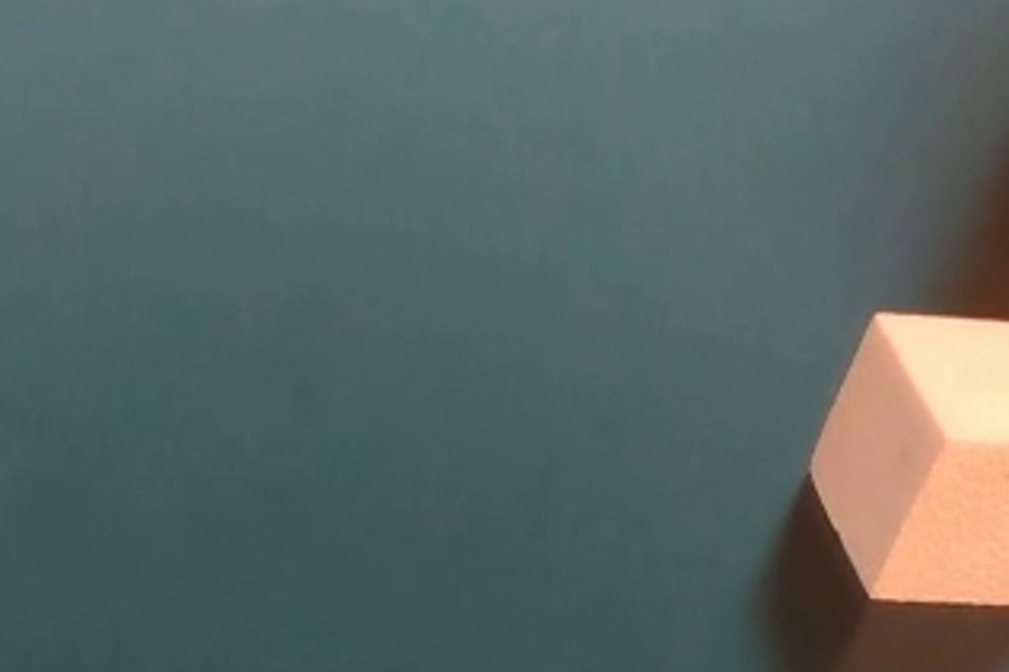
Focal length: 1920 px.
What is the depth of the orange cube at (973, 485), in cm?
34.3
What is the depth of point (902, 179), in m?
0.462
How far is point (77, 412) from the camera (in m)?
0.338
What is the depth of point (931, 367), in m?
0.331
